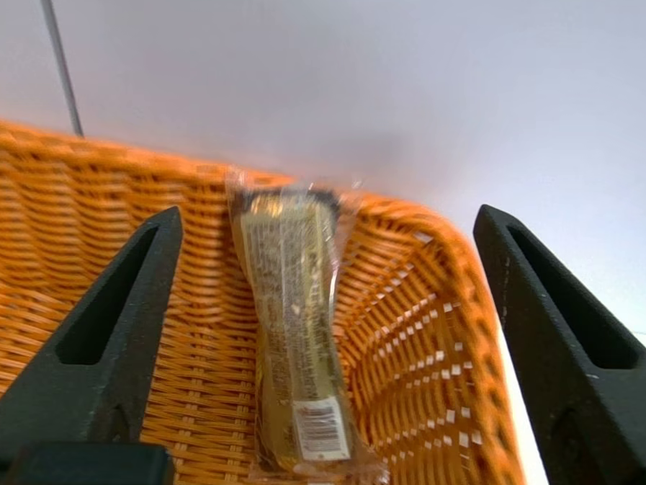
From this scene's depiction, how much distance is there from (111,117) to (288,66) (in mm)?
81

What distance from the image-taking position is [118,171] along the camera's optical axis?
0.191 meters

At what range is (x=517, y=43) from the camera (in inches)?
6.45

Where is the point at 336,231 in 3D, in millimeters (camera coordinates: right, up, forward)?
(5, 4, 186)

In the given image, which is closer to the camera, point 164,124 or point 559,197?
point 164,124

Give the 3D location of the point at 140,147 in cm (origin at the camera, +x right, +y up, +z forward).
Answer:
(-8.2, 4.3, 20.5)

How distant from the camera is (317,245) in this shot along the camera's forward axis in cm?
18.1

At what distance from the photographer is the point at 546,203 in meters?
0.233

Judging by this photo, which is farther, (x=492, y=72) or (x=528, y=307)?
(x=492, y=72)

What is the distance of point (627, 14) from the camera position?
0.155 meters

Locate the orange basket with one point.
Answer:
(1, 217)

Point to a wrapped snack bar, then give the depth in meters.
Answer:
[293, 318], 0.182 meters

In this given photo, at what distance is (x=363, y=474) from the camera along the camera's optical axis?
0.621ft

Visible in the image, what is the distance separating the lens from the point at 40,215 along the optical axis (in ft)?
0.664

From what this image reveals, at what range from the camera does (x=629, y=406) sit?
81 millimetres

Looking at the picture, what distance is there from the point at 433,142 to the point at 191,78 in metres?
0.102

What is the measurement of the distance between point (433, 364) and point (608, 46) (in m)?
0.130

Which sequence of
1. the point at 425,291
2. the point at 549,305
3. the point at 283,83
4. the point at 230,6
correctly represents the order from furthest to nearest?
1. the point at 425,291
2. the point at 283,83
3. the point at 230,6
4. the point at 549,305

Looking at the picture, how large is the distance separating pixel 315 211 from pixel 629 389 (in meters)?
0.119
